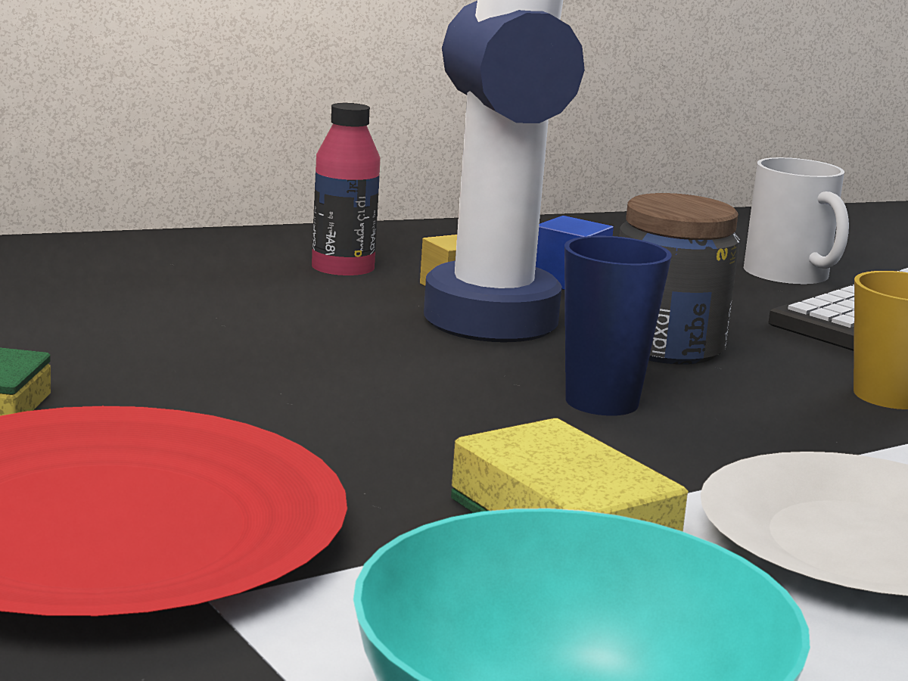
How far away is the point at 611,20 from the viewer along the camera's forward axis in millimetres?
1459

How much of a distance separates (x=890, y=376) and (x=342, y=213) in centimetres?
44.1

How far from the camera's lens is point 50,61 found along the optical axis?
1275 mm

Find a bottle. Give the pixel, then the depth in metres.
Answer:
[346,194], 1.240 metres

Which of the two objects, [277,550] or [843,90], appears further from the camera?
[843,90]

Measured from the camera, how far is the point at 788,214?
131.1 centimetres

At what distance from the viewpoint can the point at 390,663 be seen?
22.51 inches

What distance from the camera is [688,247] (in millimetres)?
1078

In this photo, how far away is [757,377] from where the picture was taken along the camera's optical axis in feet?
3.595

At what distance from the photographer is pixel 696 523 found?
85.9cm

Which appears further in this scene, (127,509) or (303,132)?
(303,132)

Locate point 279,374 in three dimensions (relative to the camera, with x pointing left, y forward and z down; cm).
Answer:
(11.4, 103.7, 2.2)

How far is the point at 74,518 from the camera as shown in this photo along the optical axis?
0.803 meters

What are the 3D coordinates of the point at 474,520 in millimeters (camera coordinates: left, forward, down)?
(-9, 691, 78)

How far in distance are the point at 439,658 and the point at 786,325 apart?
0.609m

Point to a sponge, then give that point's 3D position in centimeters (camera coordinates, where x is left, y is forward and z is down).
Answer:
(560,475), at (-5.5, 81.7, 6.9)

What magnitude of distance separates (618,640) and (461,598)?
71 mm

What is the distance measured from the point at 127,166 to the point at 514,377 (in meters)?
0.444

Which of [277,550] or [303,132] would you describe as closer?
[277,550]
